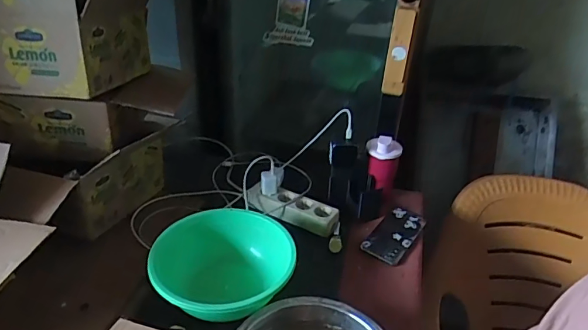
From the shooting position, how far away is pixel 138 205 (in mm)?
913

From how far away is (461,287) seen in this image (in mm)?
1114

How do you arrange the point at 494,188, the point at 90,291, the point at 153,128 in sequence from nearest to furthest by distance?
the point at 90,291 < the point at 153,128 < the point at 494,188

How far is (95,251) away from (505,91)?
1.34 m

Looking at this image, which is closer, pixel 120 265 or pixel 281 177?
pixel 120 265

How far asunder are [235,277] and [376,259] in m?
0.27

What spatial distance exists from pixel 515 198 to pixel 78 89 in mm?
1019

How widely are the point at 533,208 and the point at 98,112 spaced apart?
3.408 ft

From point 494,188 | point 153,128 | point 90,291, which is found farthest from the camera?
point 494,188

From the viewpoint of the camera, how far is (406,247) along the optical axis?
876 millimetres

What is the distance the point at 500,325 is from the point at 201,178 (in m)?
0.85

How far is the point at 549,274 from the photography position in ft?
3.68

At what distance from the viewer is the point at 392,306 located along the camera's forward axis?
78.6 centimetres

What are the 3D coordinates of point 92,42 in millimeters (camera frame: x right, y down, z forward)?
(-331, -201, 728)

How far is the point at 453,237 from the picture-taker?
1097 mm

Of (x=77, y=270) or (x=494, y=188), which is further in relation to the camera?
(x=494, y=188)

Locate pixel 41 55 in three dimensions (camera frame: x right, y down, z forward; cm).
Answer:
(-41.0, -17.8, 71.9)

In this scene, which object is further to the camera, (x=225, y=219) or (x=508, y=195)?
(x=508, y=195)

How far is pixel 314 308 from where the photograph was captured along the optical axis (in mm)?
657

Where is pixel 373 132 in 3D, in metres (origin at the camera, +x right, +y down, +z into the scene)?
(0.208, -0.085, 1.161)

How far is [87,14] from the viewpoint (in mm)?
698

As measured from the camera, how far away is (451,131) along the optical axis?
1.59 metres

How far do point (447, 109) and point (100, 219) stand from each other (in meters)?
1.14
